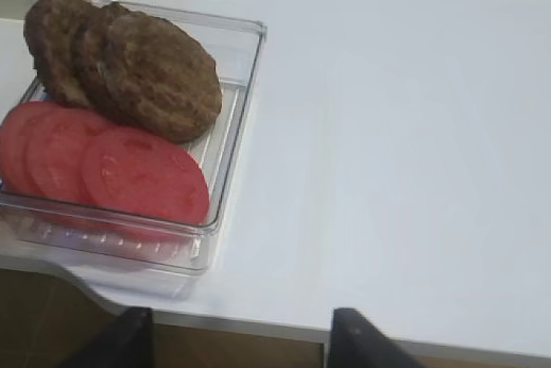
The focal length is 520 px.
* **the brown patty at x=160, y=73 offset above or below gripper aim (wrist camera):** up by 4.3 cm
* **end effector to the brown patty at x=160, y=73 axial:** 25.8 cm
* **sideways alignment to the brown patty at x=160, y=73:** left by 5.4 cm
